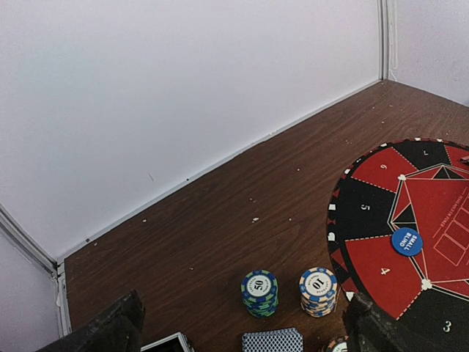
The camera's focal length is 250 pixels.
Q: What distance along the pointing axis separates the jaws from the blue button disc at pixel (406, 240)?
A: Around 169 millimeters forward.
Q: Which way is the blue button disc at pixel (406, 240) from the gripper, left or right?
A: Going by the photo, right.
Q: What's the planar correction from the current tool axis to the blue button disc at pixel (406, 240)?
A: It's 229 millimeters right and 105 millimeters down in the gripper's frame.
